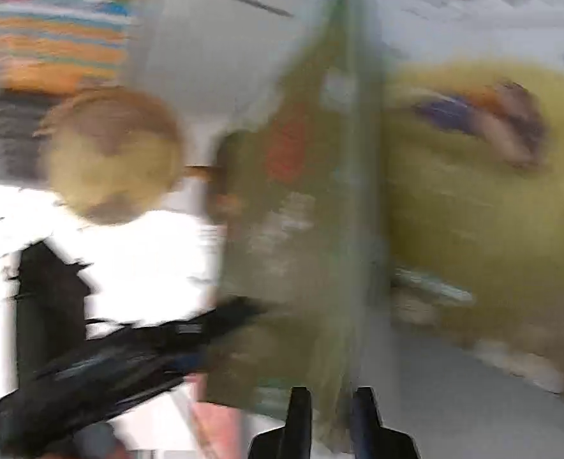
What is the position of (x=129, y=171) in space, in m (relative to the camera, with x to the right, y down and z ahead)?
(-0.179, -0.073, 0.433)

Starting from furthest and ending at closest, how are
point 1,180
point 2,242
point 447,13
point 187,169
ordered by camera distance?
1. point 2,242
2. point 1,180
3. point 187,169
4. point 447,13

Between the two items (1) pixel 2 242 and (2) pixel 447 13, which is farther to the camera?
(1) pixel 2 242

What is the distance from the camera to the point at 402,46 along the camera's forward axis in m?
0.162

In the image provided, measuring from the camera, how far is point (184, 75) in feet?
1.732

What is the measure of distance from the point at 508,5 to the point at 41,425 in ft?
0.970

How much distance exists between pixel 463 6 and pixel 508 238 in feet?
0.349

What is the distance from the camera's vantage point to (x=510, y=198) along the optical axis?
0.107 meters

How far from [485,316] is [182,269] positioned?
1.914m

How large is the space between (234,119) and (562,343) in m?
0.541

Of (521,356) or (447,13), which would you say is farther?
(447,13)

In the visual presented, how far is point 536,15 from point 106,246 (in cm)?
197.2

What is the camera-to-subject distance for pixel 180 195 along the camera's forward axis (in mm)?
771

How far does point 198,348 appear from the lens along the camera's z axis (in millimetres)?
202

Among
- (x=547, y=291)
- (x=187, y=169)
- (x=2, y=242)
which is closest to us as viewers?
(x=547, y=291)

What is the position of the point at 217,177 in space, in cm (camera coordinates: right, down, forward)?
(-8.5, -6.9, 51.2)

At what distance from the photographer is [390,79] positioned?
0.161m

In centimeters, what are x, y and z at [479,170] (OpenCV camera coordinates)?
(6.5, -2.2, 11.9)

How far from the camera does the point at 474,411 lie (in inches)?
4.83

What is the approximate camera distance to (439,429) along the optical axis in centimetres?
13.5

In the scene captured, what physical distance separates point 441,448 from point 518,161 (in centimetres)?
11.5

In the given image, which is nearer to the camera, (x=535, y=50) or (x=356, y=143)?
(x=535, y=50)

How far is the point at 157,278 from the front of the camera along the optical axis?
6.086ft
